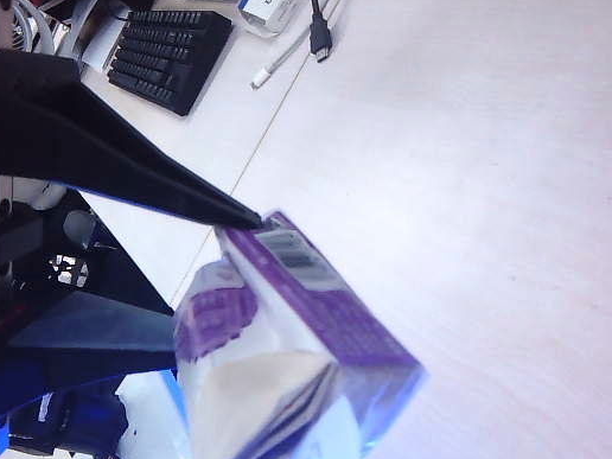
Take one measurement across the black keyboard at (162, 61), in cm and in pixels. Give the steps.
Physical span ≈ 13.3 cm
Edge pixels: (146, 97), (185, 11)
Span in pixels = √((185 − 146)² + (97 − 11)²) = 94 px
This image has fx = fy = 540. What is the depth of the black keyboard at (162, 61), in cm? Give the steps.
Depth = focal length × physical span ÷ span in pixels = 540 × 13.3 ÷ 94 = 76.4 cm
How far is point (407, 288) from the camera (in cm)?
35.9
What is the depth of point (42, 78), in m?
0.160
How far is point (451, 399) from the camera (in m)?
0.310
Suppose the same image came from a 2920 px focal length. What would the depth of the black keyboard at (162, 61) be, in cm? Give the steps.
Depth = focal length × physical span ÷ span in pixels = 2920 × 13.3 ÷ 94 = 413.1 cm
